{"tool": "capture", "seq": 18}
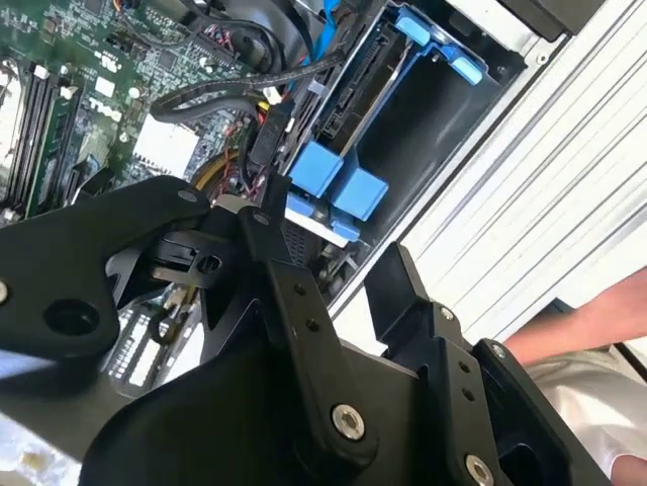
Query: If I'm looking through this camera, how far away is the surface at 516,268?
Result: 0.436 metres
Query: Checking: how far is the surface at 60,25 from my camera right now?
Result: 0.301 metres
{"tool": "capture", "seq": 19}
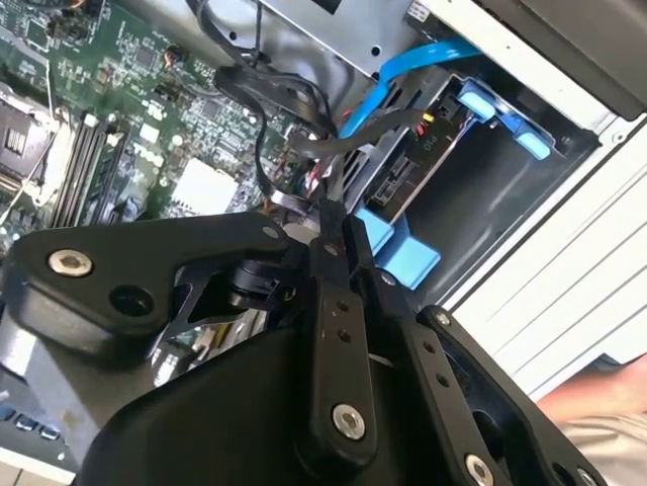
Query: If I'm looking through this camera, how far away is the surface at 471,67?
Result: 0.170 metres
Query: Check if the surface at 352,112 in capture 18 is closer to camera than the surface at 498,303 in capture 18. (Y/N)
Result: Y
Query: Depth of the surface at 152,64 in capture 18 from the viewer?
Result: 0.314 metres
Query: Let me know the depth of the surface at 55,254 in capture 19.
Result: 0.070 metres
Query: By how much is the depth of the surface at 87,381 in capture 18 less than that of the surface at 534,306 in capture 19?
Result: 0.340 metres
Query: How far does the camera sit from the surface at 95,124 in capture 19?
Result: 0.311 metres
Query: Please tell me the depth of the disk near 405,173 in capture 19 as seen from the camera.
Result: 0.197 metres
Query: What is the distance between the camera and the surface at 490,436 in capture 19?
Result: 0.094 metres
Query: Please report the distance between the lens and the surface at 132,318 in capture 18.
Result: 0.428 metres
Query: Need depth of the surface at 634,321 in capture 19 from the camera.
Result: 0.410 metres
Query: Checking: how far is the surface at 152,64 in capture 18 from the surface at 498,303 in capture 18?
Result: 0.428 metres
